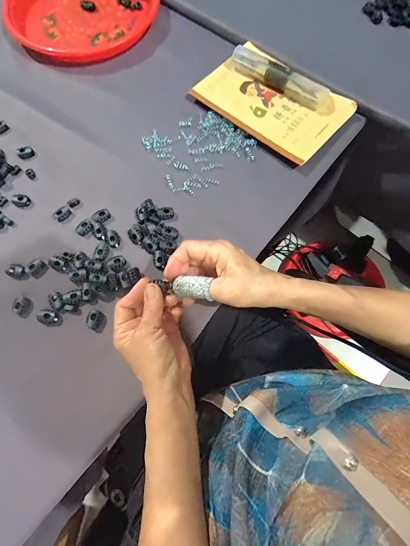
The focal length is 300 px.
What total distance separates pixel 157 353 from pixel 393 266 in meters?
0.73

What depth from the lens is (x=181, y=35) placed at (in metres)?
0.52

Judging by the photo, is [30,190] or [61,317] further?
[30,190]

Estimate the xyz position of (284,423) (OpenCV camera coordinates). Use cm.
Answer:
(7.8, 14.8, 29.6)

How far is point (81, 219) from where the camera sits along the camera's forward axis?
402 mm

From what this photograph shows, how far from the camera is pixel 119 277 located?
36.1cm

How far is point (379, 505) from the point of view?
0.594ft

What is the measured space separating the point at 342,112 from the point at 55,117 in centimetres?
43.0

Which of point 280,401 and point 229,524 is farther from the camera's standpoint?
point 280,401

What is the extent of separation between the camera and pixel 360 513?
7.35 inches

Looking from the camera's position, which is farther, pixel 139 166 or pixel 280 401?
pixel 139 166

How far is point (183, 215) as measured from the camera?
40.3 centimetres

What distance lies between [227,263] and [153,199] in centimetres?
17.1

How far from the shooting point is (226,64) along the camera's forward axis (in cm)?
47.2

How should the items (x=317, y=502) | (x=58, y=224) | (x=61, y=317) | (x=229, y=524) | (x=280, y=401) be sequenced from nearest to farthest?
1. (x=317, y=502)
2. (x=229, y=524)
3. (x=280, y=401)
4. (x=61, y=317)
5. (x=58, y=224)

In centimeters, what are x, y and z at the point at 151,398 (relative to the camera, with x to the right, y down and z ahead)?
(-4.9, 11.6, 27.7)

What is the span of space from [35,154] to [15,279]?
190 mm

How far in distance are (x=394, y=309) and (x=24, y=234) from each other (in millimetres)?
453

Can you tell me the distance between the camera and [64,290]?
36.7 centimetres

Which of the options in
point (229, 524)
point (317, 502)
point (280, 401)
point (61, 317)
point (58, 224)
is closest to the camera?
point (317, 502)

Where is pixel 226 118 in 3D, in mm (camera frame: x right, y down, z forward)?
(32, -228, 443)

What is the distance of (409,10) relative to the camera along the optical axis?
1.639 feet

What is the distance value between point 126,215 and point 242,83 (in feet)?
0.91
